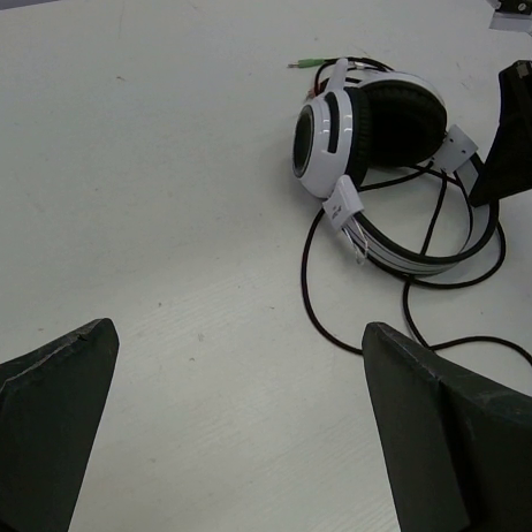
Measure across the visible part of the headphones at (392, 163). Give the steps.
Actual size ≈ 14.0 cm
Edges: (327, 213), (446, 123)
Size in pixels = sqrt((446 - 327)^2 + (213 - 123)^2) = 149 px
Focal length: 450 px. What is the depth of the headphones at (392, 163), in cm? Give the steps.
Depth = focal length * actual size / size in pixels = 450 * 14.0 / 149 = 42.3 cm
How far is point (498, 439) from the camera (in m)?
0.07
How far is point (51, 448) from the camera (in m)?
0.10
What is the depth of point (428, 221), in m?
0.46
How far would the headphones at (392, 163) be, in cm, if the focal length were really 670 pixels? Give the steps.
Depth = focal length * actual size / size in pixels = 670 * 14.0 / 149 = 63.0 cm
